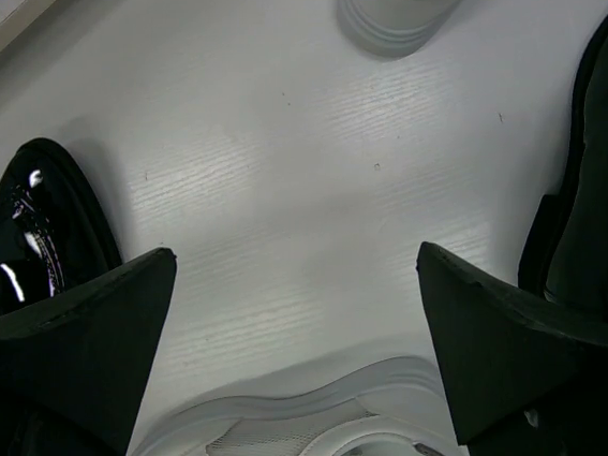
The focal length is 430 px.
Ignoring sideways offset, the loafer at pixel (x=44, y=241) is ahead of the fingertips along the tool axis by 7.1 cm.
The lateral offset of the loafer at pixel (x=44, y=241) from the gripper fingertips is 16.3 cm to the left.
